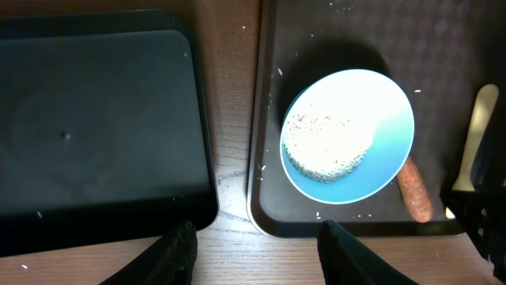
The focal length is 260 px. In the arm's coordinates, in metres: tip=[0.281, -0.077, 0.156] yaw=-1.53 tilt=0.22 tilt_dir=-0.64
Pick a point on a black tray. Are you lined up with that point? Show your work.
Black tray: pixel (103, 119)
Where the gripper would land: (231, 129)
Error right in the picture: about -0.116 m
Error up in the picture: about 0.013 m
Picture right, in the arm's axes = (cos(yaw), sin(yaw)) = (cos(-1.53), sin(-1.53)) = (0.041, -0.999)
Picture up, in the arm's axes = (-sin(yaw), cos(yaw)) = (0.999, 0.041)
Move = error right * picture right + error up * picture up = -0.116 * (0.041, -0.999) + 0.013 * (0.999, 0.041) = (0.008, 0.116) m
New position = tip + move = (0.281, -0.077) + (0.008, 0.116) = (0.289, 0.039) m
Length of the move = sqrt(0.008^2 + 0.116^2) = 0.116 m
Lined up (within 0.02 m)? 0.116 >= 0.02, so no
